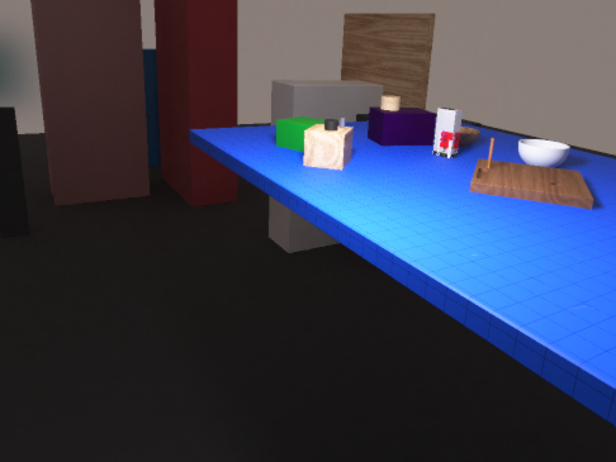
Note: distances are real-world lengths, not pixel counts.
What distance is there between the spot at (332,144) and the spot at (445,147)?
roughly 10.1 inches

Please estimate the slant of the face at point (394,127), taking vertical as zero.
roughly 0 deg

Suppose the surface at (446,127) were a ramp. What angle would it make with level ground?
roughly 89 deg

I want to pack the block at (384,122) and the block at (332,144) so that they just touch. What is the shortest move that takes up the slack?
roughly 6.1 inches

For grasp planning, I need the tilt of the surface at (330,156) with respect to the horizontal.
roughly 90 deg

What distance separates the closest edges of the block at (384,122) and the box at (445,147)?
roughly 2.8 inches

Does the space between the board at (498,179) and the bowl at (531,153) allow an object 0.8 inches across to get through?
yes

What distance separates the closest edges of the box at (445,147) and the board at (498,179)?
roughly 2.6 inches

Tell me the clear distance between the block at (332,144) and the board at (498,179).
roughly 8.2 inches

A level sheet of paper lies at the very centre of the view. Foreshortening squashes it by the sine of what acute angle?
roughly 22 deg

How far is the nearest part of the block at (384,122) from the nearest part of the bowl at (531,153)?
roughly 7.0 inches

